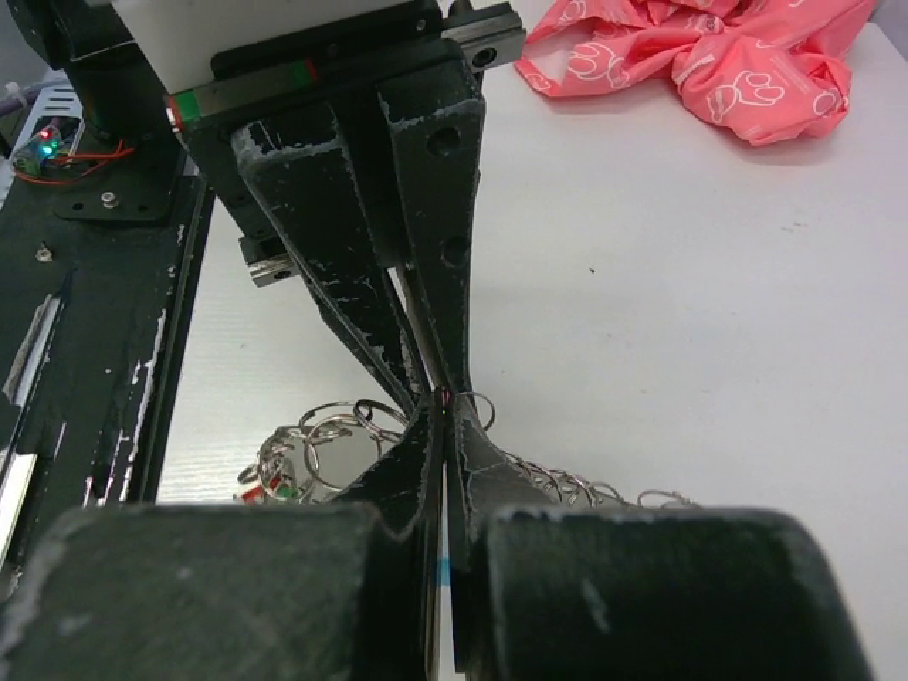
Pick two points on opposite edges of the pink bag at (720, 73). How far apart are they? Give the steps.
Real span: about 30.4 cm
Edge pixels: (521, 73), (850, 73)
Span in the image = 850 - 521 = 329 px
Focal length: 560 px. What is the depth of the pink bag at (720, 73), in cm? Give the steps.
Distance from the camera = focal length * real span / span in the image = 560 * 30.4 / 329 = 51.7 cm
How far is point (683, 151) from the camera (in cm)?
47.8
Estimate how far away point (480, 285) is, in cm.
37.7
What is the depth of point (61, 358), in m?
0.31
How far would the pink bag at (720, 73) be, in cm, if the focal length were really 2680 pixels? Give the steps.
Distance from the camera = focal length * real span / span in the image = 2680 * 30.4 / 329 = 247.6 cm
